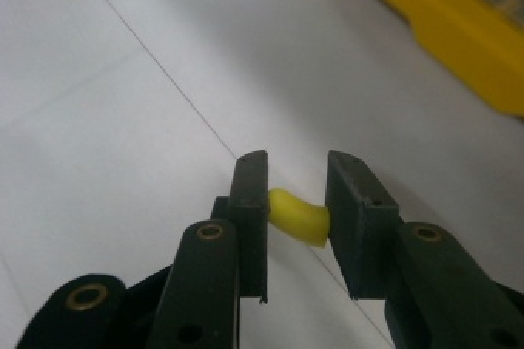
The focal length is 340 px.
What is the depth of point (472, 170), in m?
0.13
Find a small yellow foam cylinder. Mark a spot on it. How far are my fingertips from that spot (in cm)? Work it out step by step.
Where the fingertips would meet: pixel (293, 189), depth ≈ 11.2 cm
Small yellow foam cylinder: pixel (301, 218), depth ≈ 9.3 cm
Forward = object depth - fingertip depth = 9.3 - 11.2 = -1.9 cm
Right of the fingertips ≈ 0.1 cm
Down from the fingertips ≈ 0.7 cm
Distance = √(forward² + right² + down²) = √((-1.9)² + 0.1² + 0.7²) = 2.0 cm
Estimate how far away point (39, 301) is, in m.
0.12
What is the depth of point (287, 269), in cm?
12.2
